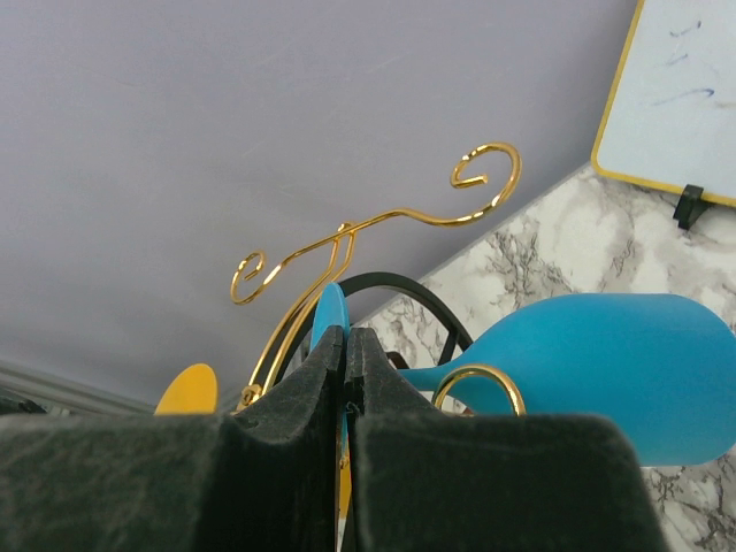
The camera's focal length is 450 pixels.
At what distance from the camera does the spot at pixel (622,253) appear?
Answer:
Somewhere near 43.4cm.
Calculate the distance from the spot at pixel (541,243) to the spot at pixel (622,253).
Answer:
Estimated: 8.9cm.
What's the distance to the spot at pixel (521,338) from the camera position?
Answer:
Around 18.2cm.
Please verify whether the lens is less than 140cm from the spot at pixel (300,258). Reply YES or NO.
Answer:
YES
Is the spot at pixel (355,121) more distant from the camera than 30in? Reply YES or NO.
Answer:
NO
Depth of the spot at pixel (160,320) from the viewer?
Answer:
It's about 63.9cm away.
